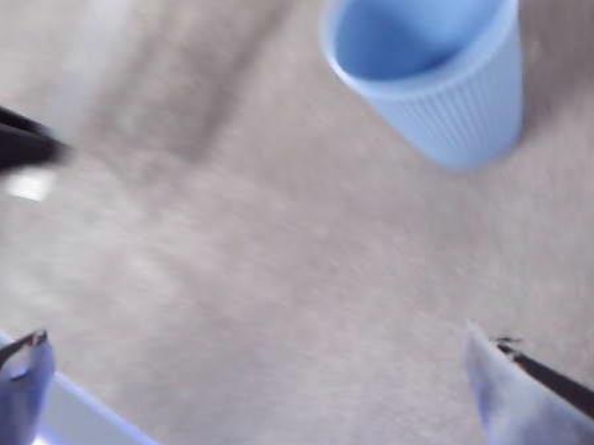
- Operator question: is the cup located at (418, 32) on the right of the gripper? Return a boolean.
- true
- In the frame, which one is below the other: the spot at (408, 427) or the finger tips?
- the spot at (408, 427)
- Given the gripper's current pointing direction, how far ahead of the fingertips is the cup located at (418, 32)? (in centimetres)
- about 20.5 centimetres
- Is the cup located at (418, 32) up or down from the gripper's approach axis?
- up
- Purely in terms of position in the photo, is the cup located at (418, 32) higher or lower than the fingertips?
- higher
